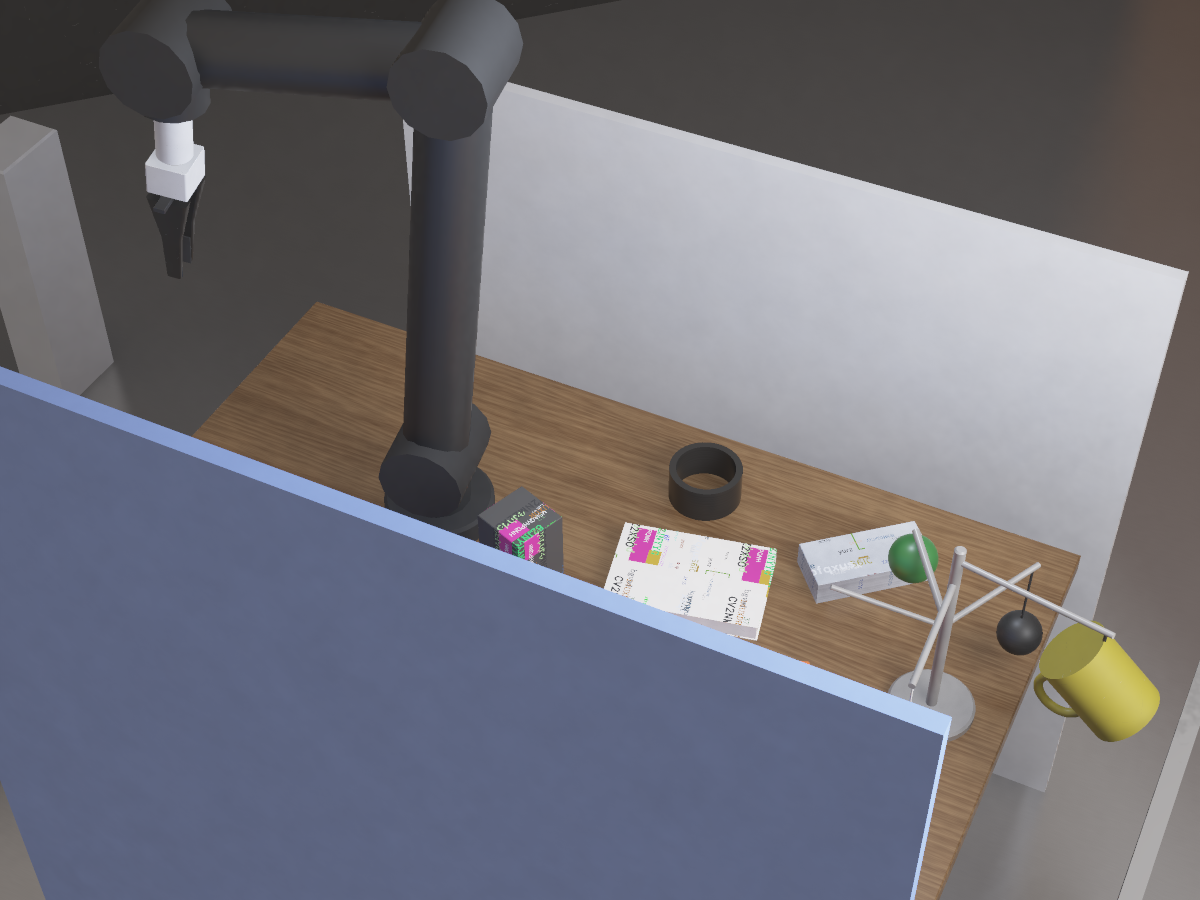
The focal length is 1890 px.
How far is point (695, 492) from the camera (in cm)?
235.7
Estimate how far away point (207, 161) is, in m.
4.378
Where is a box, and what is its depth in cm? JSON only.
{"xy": [851, 562], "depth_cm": 229.1}
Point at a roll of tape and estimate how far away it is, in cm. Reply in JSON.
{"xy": [705, 464], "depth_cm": 243.7}
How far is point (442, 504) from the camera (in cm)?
229.7
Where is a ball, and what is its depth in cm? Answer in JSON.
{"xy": [910, 559], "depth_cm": 212.1}
